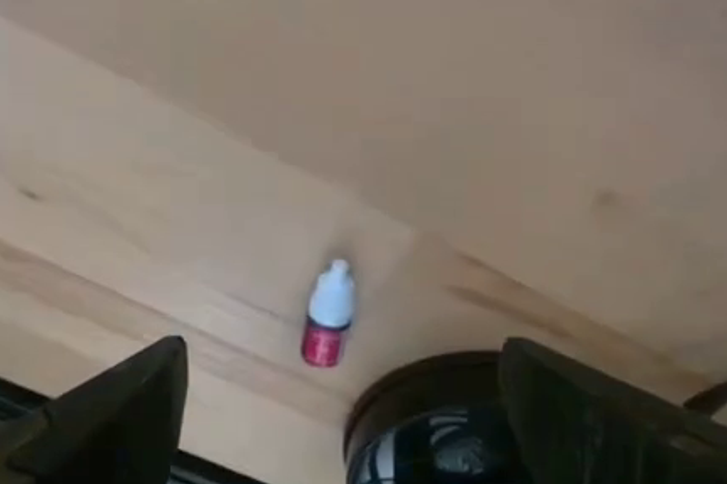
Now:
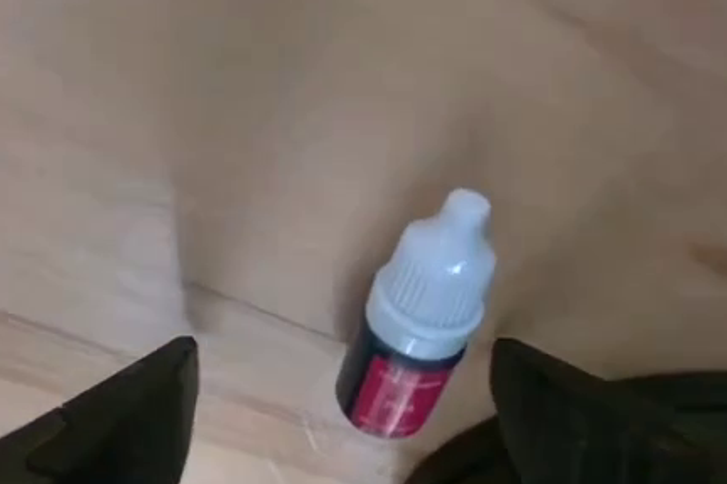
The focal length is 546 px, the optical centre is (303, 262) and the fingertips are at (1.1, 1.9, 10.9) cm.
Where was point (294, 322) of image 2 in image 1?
[276, 314]
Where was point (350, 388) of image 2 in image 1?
[302, 344]
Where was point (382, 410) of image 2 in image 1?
[315, 352]
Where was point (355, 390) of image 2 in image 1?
[304, 344]
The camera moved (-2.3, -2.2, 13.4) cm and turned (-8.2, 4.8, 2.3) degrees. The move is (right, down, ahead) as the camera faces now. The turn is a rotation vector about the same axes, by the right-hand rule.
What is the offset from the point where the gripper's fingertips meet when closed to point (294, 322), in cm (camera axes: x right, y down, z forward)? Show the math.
Match in image 1: (276, 314)
Lens distortion: small
Without the rotation = (276, 314) rotated by (8.2, -4.8, -2.3) degrees = (231, 238)
Disparity in y = 238 - 322 = -84 px
Pixels from centre = 238 - 262 = -24 px
Depth = (focal length * move down - pixels from centre * move ahead) / disparity = (546 * (-2.2) - (-24) * 13.4) / (-84) = (-1201.2 - (-321.6)) / (-84) = -879.6 / (-84) = 10.5 cm
Right of the camera = (x - centre x) * depth / focal length = (294 - 303) * 10.5 / 546 = -0.2 cm
Down from the camera = (y - centre y) * depth / focal length = (322 - 262) * 10.5 / 546 = 1.2 cm
Offset = (right, down, depth) - fingertips = (-0.2, 1.2, 10.5) - (1.1, 1.9, 10.9) = (-1.3, -0.7, -0.4) cm
Between the fingers? yes
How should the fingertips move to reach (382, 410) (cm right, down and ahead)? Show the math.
Match in image 1: (315, 352)
Lens distortion: small
Without the rotation = (315, 352) rotated by (8.2, -4.8, -2.3) degrees = (271, 273)
Disparity in y = 273 - 410 = -137 px
Pixels from centre = 273 - 262 = 11 px
Depth = (focal length * move down - pixels from centre * move ahead) / disparity = (546 * (-2.2) - 11 * 13.4) / (-137) = (-1201.2 - 147.4) / (-137) = -1348.6 / (-137) = 9.8 cm
Right of the camera = (x - centre x) * depth / focal length = (382 - 303) * 9.8 / 546 = 1.4 cm
Down from the camera = (y - centre y) * depth / focal length = (410 - 262) * 9.8 / 546 = 2.7 cm
Offset = (right, down, depth) - fingertips = (1.4, 2.7, 9.8) - (1.1, 1.9, 10.9) = (0.3, 0.8, -1.1) cm
Between the fingers? yes
